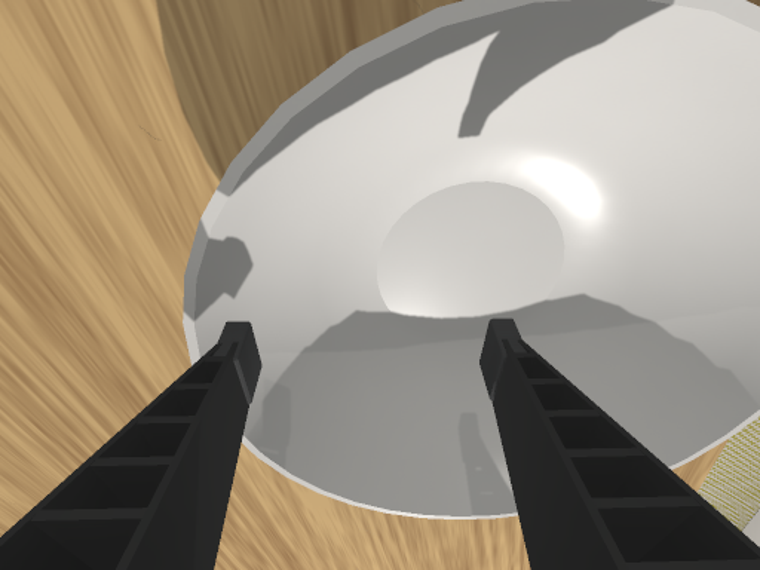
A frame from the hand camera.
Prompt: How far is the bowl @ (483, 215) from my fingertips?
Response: 7.2 cm.

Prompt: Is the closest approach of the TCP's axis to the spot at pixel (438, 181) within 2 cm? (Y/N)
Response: N.

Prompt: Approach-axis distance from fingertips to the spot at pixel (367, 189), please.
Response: 4.8 cm.

